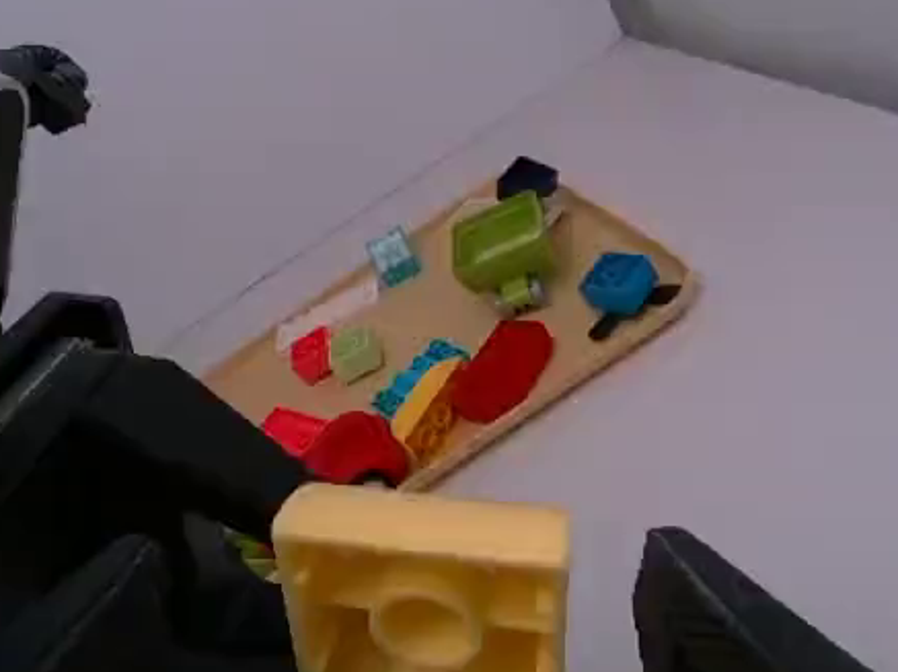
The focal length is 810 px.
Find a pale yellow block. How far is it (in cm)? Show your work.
Position in the image: (426, 601)
Opposite edges: (290, 619), (563, 631)
Size in the image = sqrt((563 - 290)^2 + (631 - 619)^2) = 273 px
Physical size ≈ 3.1 cm
Depth = focal length * physical size / size in the image = 810 * 3.1 / 273 = 9.2 cm
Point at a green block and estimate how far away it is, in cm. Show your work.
Position in the image: (352, 348)
Opposite edges: (329, 362), (378, 342)
Size in the image = sqrt((378 - 329)^2 + (362 - 342)^2) = 53 px
Physical size ≈ 3.7 cm
Depth = focal length * physical size / size in the image = 810 * 3.7 / 53 = 56.5 cm
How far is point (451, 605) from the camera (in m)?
0.085
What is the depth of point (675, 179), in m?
0.560
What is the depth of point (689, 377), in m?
0.415
